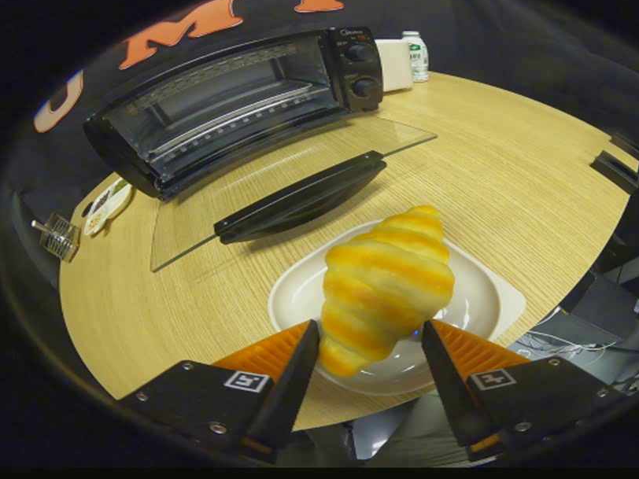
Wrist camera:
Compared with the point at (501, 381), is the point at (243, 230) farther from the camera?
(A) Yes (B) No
A
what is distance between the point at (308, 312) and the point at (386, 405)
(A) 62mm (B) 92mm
B
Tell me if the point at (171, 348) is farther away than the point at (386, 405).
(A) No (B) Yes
B
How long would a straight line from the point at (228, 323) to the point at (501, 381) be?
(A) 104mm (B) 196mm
B
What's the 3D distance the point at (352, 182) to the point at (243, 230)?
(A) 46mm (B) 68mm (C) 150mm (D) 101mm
D
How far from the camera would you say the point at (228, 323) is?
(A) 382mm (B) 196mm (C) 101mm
B
